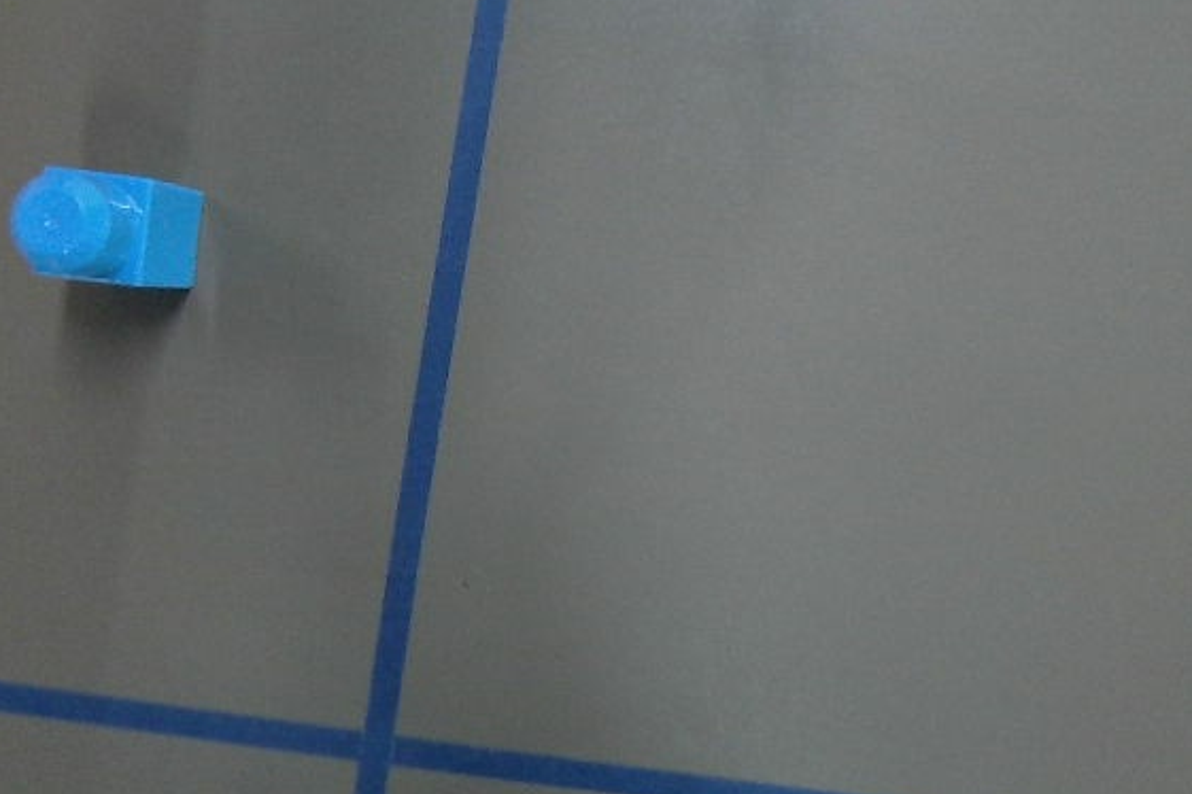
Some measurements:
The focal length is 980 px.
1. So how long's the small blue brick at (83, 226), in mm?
56 millimeters
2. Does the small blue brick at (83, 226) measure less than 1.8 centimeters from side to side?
no
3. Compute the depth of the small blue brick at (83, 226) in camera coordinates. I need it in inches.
10.3 inches
